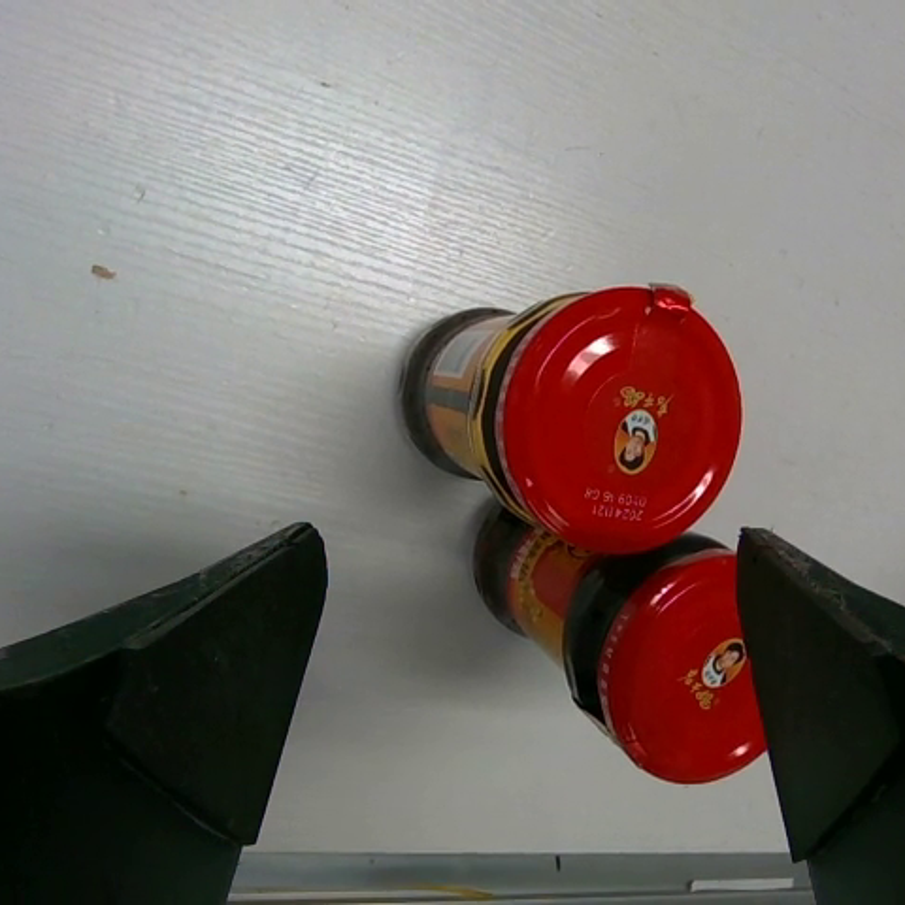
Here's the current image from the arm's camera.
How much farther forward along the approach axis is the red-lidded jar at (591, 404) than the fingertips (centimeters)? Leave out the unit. 3.8
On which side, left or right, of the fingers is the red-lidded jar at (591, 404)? right
